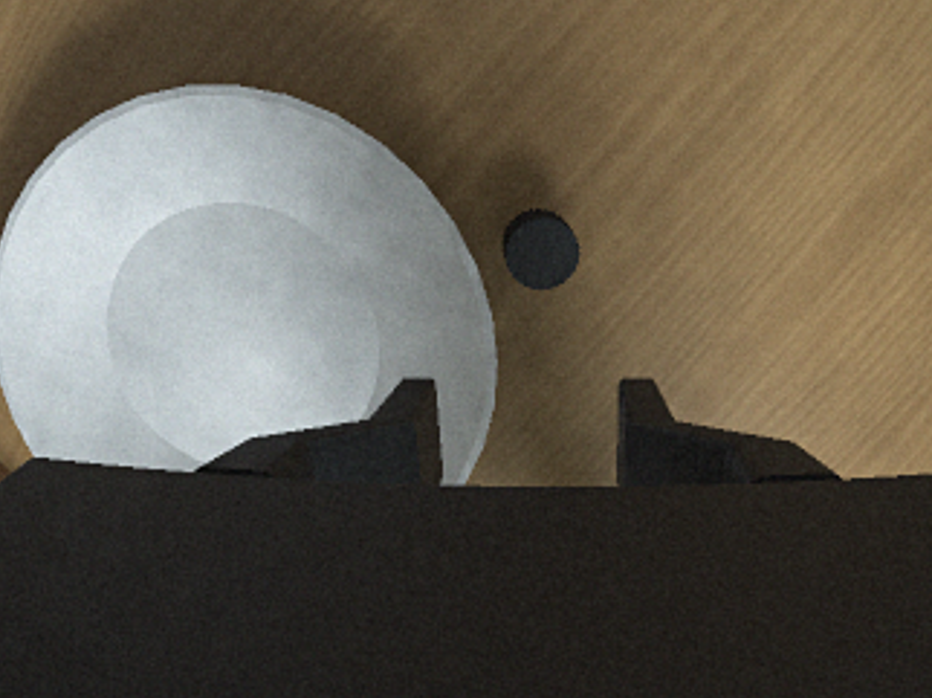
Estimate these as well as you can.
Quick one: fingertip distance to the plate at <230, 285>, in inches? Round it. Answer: 5 in
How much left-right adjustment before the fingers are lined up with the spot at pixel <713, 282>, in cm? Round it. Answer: right 6 cm
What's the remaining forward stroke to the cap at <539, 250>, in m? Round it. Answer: 0.09 m
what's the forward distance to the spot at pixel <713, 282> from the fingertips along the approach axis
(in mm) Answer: 116 mm
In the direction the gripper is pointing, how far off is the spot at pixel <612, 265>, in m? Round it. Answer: 0.11 m
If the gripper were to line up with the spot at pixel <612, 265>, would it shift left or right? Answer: right
